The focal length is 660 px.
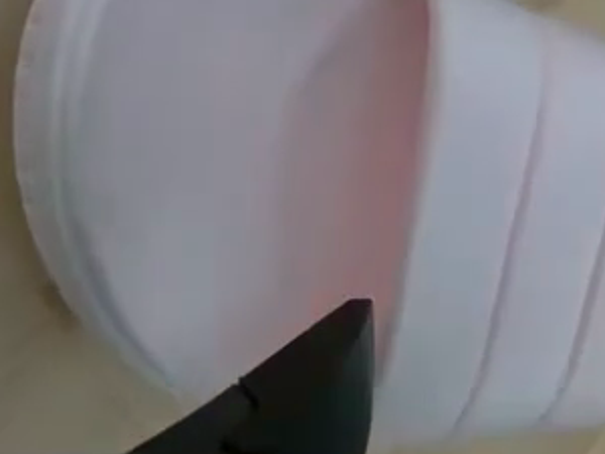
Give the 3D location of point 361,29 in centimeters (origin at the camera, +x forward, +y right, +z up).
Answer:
(12.5, 1.1, 3.8)

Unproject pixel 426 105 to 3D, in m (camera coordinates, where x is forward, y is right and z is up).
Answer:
(0.108, 0.021, 0.020)

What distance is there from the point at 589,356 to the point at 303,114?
0.263 ft

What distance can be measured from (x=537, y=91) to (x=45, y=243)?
0.087 m

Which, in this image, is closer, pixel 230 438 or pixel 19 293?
pixel 230 438

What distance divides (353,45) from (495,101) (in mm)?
31

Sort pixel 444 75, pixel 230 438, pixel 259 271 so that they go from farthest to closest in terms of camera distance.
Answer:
1. pixel 259 271
2. pixel 444 75
3. pixel 230 438

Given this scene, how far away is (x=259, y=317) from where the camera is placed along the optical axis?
131mm

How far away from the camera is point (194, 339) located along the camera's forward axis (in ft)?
0.408

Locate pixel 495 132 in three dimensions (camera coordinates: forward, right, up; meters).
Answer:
(0.111, 0.034, 0.017)

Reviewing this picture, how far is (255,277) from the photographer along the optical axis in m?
0.130

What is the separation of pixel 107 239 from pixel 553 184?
7.9cm

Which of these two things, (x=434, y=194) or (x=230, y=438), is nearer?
(x=230, y=438)

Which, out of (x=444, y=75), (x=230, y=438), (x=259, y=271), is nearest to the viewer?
(x=230, y=438)

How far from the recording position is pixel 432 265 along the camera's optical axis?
0.369 ft

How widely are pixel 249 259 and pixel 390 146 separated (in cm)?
3.4

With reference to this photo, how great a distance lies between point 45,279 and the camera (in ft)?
0.407

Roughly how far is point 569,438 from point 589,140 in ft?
0.555

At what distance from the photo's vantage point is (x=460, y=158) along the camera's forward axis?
0.358 ft

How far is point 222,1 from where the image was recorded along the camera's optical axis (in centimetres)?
11.8

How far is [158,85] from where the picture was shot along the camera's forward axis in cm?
11.4

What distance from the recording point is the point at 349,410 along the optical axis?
86 mm
